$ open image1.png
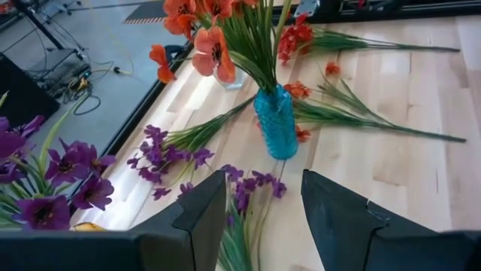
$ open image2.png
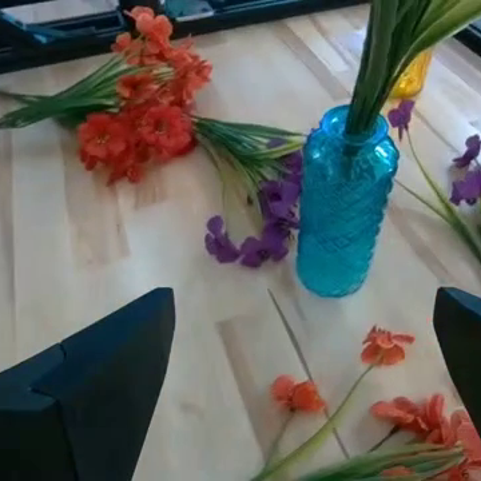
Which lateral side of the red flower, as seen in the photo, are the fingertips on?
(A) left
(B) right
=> (A)
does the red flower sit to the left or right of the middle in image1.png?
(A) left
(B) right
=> (A)
